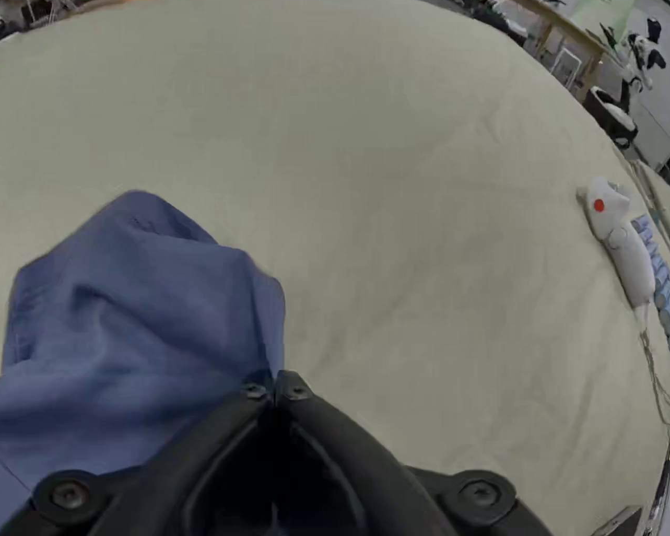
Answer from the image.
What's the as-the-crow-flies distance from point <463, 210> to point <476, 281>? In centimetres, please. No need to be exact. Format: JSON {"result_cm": 5}
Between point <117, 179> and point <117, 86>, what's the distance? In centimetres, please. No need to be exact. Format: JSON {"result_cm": 15}
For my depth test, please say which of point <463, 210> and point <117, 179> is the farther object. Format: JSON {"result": "point <463, 210>"}
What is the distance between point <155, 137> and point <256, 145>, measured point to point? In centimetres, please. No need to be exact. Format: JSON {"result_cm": 8}
